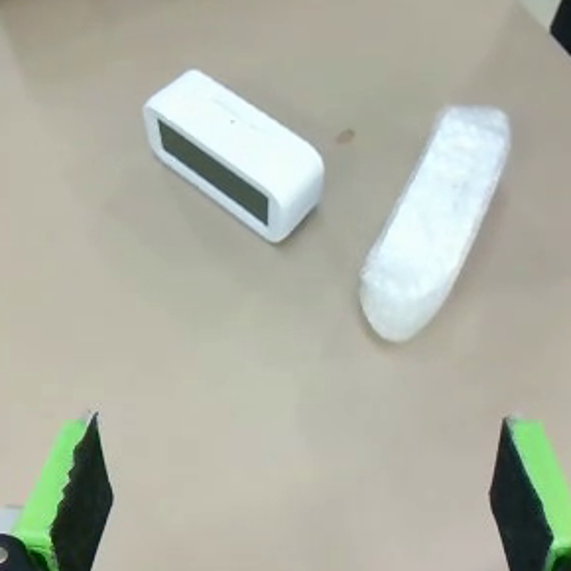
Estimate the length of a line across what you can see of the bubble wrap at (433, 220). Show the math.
Actual size ~ 5.3 cm
Edge pixels: (399, 203), (473, 240)
Size in pixels = sqrt((473 - 399)**2 + (240 - 203)**2) = 83 px
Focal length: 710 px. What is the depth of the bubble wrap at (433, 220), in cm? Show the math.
Depth = focal length * actual size / size in pixels = 710 * 5.3 / 83 = 45.3 cm
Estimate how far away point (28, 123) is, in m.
0.586
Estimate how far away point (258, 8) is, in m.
0.643
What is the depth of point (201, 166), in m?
0.513
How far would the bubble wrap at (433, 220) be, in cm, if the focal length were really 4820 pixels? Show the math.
Depth = focal length * actual size / size in pixels = 4820 * 5.3 / 83 = 307.8 cm
